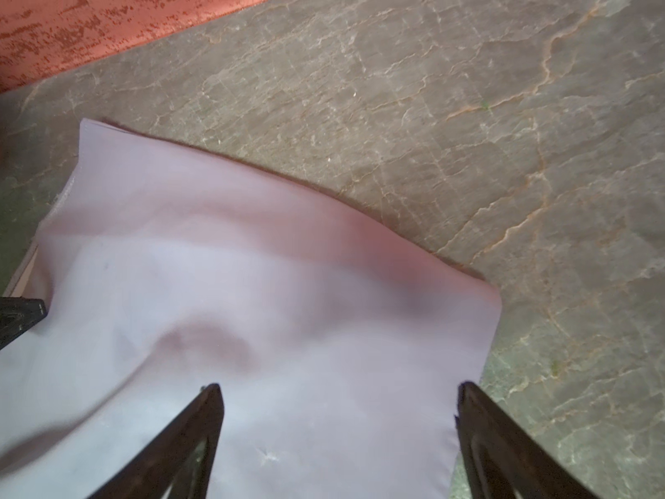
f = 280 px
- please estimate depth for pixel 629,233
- 17.6 cm
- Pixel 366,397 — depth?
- 18.3 cm
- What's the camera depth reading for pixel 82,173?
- 29.1 cm
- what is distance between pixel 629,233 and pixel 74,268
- 43.3 cm
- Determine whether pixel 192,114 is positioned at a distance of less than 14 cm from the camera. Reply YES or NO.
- NO
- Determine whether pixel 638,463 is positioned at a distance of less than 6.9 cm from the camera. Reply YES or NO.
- NO
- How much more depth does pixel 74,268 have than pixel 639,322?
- 9.3 cm
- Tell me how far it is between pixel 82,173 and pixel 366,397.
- 34.2 cm
